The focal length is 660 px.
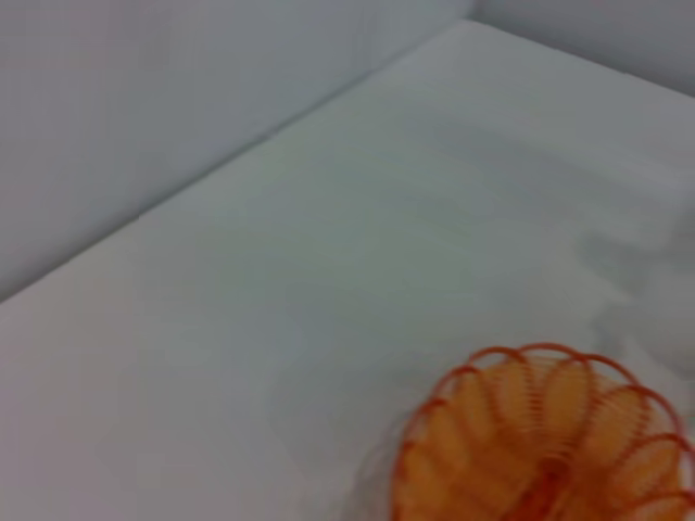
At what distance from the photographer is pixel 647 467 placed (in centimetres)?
35.1

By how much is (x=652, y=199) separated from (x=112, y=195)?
1.503 feet

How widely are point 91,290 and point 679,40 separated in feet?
2.318

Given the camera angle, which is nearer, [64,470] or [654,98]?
[64,470]

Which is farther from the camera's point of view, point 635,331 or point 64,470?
point 635,331

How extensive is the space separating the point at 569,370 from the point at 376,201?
223 mm

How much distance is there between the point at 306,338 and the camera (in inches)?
16.28

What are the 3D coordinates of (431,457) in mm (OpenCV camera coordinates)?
(47, 101, 345)

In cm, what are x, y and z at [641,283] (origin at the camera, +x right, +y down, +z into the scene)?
(22.7, 1.5, 50.4)

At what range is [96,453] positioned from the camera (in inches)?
13.19

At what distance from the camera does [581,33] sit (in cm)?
82.8

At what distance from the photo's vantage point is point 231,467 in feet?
1.114

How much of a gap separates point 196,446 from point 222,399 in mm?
32

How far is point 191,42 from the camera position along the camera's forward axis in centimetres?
45.4

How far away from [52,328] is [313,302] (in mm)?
158

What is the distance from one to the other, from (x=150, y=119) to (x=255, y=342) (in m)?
0.174

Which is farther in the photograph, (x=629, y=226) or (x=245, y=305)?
(x=629, y=226)

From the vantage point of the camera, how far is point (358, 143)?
0.601 meters

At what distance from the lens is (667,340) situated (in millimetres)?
460

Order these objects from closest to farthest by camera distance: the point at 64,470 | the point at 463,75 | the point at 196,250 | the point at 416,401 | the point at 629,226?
1. the point at 64,470
2. the point at 416,401
3. the point at 196,250
4. the point at 629,226
5. the point at 463,75

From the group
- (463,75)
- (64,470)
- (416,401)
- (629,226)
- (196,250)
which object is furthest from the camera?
(463,75)

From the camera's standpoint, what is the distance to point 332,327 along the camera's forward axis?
1.388 feet

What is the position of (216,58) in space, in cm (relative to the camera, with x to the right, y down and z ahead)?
(-9.0, -14.9, 48.3)
